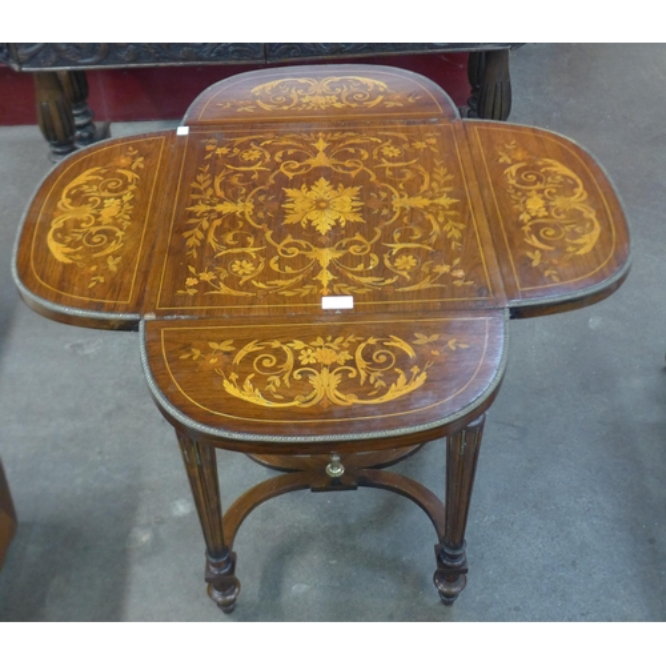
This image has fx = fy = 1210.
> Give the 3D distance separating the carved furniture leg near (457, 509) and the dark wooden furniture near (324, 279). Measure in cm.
41.6 cm
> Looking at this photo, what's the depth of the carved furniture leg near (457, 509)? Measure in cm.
About 185.4 cm.
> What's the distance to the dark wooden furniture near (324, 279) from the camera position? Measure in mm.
Around 1759 mm.
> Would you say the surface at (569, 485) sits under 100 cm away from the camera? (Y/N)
N
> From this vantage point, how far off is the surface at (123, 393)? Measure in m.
Maybe 2.405 m.
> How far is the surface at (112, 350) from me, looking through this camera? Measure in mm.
It's 2509 mm away.
